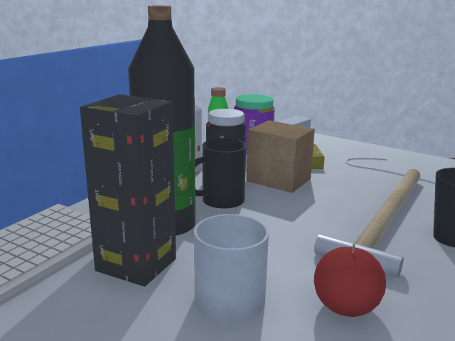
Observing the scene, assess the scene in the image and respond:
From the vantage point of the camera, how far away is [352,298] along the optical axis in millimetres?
526

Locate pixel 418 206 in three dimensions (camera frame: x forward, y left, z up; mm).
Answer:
(832, -313, -59)

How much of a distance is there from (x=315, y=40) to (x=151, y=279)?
10.130 feet

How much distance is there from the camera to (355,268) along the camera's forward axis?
0.532 m

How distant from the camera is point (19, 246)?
658 mm

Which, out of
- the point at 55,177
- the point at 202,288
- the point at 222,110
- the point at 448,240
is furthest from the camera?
the point at 55,177

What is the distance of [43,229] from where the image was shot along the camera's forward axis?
2.307ft

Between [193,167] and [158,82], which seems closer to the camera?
[158,82]

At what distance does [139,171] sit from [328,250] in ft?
0.901

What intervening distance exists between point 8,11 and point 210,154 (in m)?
2.967

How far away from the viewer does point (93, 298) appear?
0.586 metres

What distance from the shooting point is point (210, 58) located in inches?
135.35

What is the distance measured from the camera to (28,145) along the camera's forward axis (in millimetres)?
1105

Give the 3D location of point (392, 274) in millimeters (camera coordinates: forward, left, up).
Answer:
(630, -205, -129)

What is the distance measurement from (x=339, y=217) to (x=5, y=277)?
1.571ft

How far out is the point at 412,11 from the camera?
3429mm

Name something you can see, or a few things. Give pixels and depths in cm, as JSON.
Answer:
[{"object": "hammer", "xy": [377, 228], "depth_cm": 70.7}, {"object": "mug", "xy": [230, 270], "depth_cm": 52.5}]

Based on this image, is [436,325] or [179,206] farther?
[179,206]
